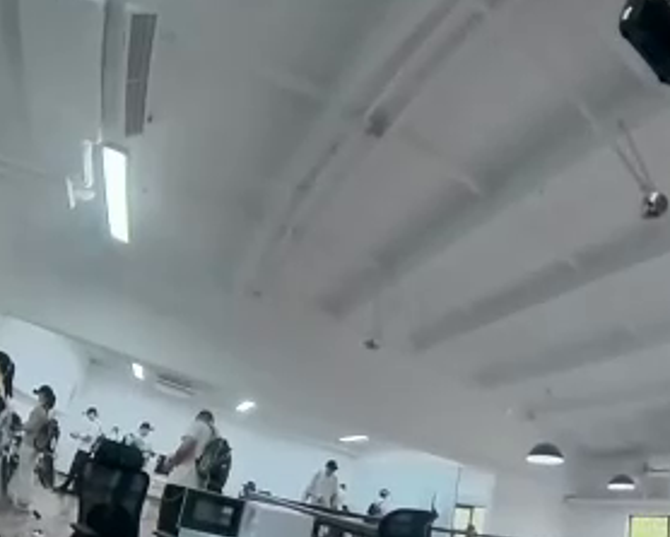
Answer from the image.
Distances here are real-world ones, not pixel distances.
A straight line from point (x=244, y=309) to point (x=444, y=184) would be 2.76 meters long.
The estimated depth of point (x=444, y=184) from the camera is 3.04 meters.
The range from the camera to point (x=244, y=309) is 4.50 meters.
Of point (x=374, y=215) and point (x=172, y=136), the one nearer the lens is point (x=172, y=136).
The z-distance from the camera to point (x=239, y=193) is 3.38 meters.
